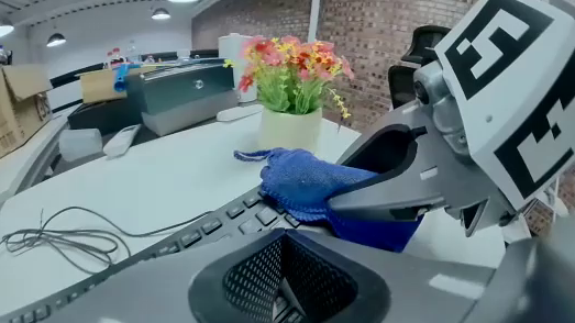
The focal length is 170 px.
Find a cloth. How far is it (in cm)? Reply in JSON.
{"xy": [307, 184], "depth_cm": 13.8}
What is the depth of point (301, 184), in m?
0.140
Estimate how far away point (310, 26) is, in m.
1.796
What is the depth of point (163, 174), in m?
0.216
